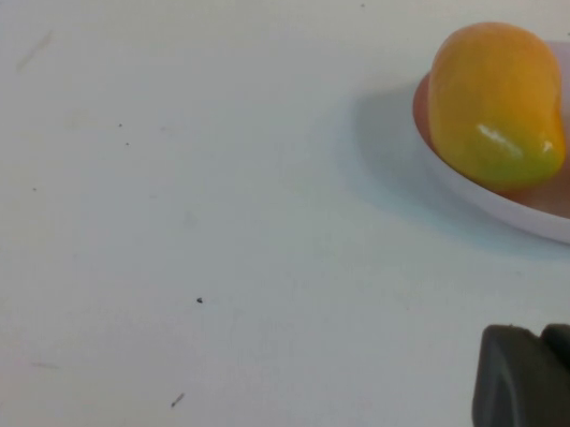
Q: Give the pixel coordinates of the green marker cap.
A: I don't see the green marker cap anywhere in the frame.
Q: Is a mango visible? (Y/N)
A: Y
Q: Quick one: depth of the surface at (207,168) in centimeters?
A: Maybe 35.8 centimeters.
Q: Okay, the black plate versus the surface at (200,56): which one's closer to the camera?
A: I don't see a black plate.
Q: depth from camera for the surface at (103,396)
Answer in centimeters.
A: 25.2 centimeters from the camera.
